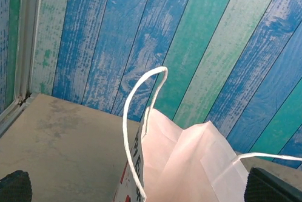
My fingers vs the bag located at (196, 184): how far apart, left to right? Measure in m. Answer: 0.082 m to the right
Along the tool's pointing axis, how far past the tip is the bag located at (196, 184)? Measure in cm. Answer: approx. 16.9 cm
